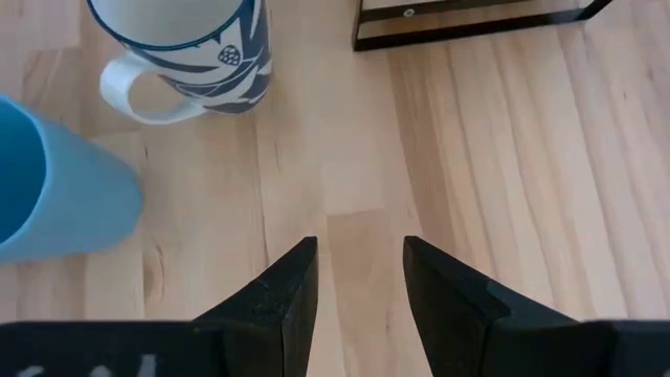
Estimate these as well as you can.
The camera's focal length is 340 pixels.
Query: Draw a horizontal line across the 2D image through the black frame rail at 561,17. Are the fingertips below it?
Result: Yes.
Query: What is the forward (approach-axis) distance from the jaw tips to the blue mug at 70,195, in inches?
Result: Around 2.7 in forward.
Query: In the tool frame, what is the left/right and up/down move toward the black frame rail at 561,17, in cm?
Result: The gripper should go 18.0 cm right and 9.4 cm up.
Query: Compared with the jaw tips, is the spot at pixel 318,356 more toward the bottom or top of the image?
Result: The spot at pixel 318,356 is closer to the bottom edge than the jaw tips.
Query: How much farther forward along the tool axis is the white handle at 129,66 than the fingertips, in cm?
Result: Looks like 8.7 cm.
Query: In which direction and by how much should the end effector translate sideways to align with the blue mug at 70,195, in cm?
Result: For the blue mug at 70,195: 14.8 cm left.
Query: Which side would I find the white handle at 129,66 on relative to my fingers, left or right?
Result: I'd say left.
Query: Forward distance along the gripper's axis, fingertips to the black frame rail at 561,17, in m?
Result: Close to 0.219 m.
